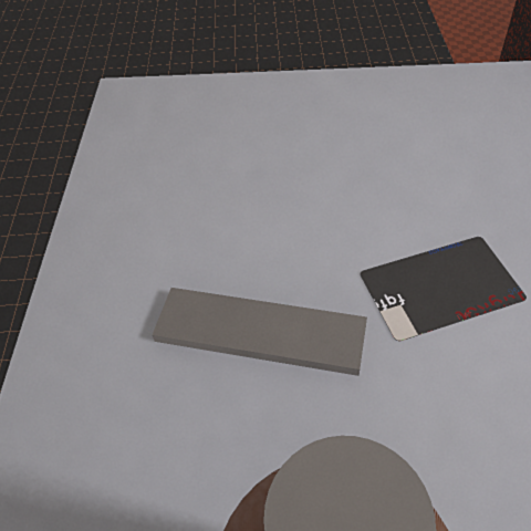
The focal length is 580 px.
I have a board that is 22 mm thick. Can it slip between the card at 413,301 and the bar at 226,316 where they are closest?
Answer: no
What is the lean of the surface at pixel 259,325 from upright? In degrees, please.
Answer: 90
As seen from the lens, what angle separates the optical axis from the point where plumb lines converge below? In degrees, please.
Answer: 39
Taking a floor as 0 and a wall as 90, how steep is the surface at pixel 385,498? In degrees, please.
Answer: 0
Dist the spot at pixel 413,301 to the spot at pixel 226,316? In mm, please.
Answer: 112
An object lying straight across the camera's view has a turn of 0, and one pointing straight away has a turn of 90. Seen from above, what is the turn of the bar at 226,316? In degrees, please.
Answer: 13
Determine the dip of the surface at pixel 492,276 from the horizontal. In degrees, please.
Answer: 0
